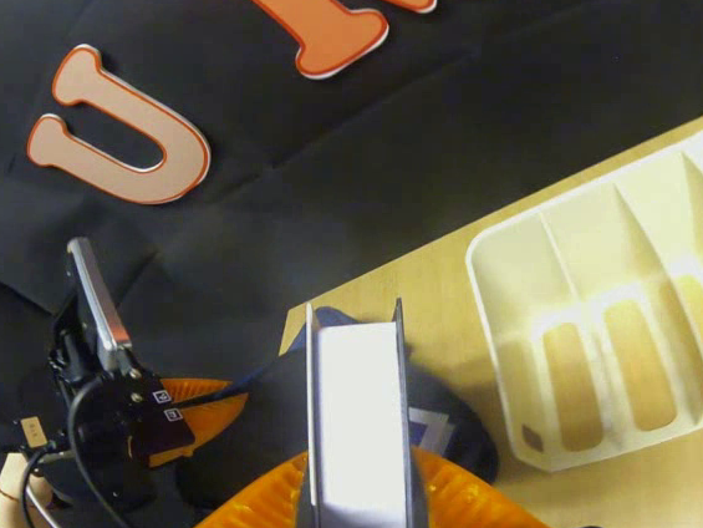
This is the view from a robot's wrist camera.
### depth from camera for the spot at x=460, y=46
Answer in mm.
383 mm

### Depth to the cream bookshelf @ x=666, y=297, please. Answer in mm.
355 mm

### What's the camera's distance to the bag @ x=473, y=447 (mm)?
392 mm

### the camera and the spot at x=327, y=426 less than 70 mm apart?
nope

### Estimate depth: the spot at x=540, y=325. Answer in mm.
446 mm

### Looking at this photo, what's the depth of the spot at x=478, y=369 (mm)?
495 mm

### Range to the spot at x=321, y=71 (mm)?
411 mm

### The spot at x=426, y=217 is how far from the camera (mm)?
628 mm

